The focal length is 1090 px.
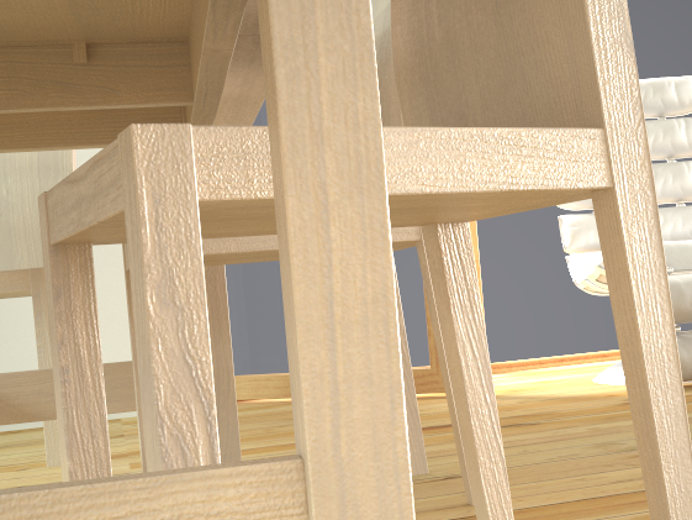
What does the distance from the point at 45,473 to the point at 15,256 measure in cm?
71

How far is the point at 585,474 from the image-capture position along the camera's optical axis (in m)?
1.72

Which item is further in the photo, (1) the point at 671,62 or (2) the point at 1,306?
(1) the point at 671,62

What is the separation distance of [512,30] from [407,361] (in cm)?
96

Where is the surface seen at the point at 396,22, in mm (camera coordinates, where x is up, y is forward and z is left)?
(259, 1207, -56)

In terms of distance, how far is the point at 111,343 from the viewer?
347 centimetres

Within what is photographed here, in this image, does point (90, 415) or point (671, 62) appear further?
point (671, 62)

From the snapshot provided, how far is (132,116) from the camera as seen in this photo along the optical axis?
6.70 ft

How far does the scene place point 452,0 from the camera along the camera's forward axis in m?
1.09

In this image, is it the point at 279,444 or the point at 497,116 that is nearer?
the point at 497,116

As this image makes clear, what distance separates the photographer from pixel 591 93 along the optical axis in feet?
2.97

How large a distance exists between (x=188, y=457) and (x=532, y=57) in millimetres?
486

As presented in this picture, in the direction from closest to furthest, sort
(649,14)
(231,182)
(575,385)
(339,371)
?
(339,371) < (231,182) < (575,385) < (649,14)

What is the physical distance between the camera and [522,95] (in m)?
1.00

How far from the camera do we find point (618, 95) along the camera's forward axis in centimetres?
90

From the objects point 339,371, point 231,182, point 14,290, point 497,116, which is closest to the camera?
point 339,371

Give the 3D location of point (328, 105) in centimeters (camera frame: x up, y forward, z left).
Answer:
(8, 57, 1)

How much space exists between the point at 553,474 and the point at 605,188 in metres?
0.95

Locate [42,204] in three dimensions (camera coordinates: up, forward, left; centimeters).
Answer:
(5, 106, 28)

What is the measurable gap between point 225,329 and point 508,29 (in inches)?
45.6

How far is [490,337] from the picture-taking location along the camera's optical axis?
153 inches

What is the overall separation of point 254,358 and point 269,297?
0.68ft

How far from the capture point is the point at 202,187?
735mm
